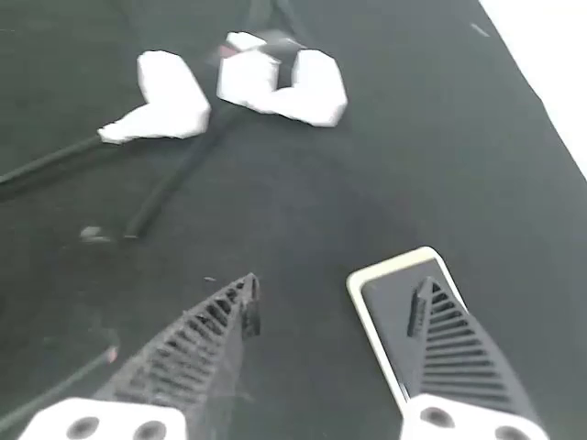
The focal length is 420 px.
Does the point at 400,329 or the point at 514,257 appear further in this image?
the point at 514,257

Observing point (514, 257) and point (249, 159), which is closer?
point (249, 159)

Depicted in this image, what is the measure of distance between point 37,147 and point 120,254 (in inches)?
3.09

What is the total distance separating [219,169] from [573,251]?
0.922 ft

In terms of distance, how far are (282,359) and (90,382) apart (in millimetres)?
100

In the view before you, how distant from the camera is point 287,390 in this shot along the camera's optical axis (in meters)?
0.234

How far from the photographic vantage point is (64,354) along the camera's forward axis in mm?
209

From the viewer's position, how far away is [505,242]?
0.312m

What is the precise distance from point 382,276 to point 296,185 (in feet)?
0.270

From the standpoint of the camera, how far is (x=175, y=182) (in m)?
0.255

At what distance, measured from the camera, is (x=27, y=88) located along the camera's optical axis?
0.248 m

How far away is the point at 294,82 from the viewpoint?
307mm

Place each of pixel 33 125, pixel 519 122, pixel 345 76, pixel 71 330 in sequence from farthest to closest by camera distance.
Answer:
pixel 519 122
pixel 345 76
pixel 33 125
pixel 71 330

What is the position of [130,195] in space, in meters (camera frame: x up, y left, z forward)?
(0.011, 0.092, 0.245)

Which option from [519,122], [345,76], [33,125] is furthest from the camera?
[519,122]

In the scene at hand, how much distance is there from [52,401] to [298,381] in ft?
0.409

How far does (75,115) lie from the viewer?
251 millimetres

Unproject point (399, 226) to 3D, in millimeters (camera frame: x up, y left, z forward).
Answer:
(-8, -78, 292)

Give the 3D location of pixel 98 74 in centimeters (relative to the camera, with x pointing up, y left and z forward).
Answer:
(8.9, 12.0, 26.4)

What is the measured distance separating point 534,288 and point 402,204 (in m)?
0.115

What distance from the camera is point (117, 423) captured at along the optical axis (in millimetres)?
72

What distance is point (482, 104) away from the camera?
14.03 inches
